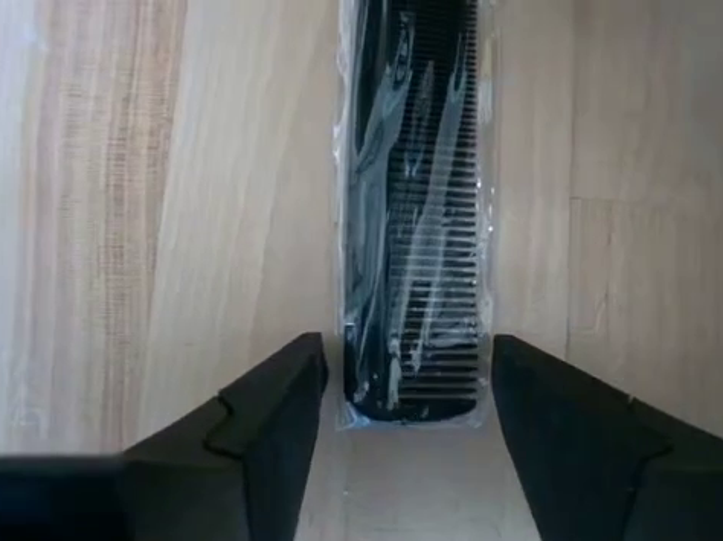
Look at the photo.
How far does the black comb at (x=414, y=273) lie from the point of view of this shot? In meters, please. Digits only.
0.098
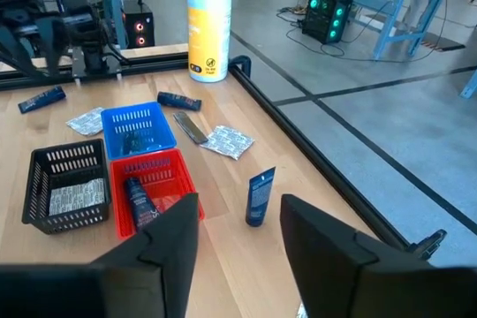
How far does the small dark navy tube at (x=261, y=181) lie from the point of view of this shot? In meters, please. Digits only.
0.382
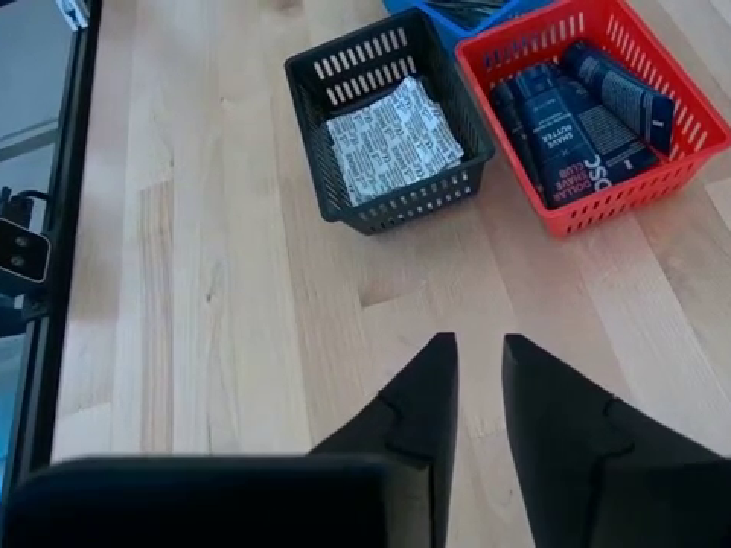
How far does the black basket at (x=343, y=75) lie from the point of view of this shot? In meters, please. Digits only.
0.383
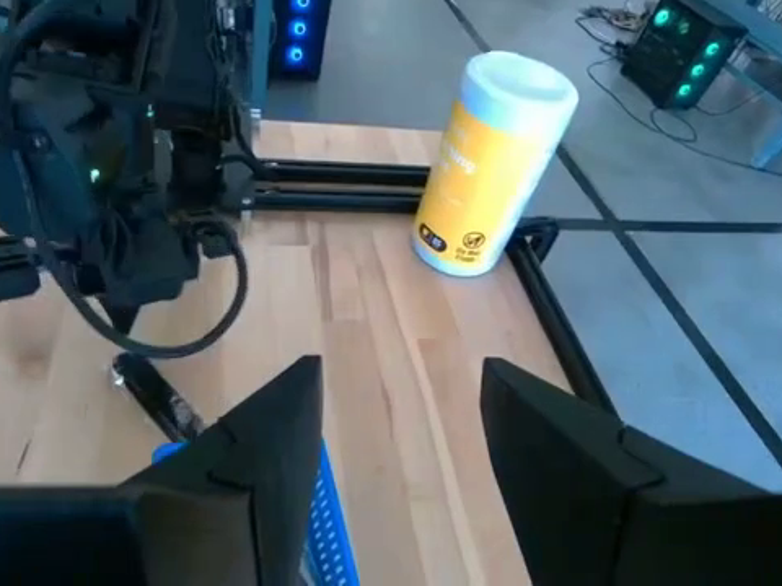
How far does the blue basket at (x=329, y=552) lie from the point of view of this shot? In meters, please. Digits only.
0.337
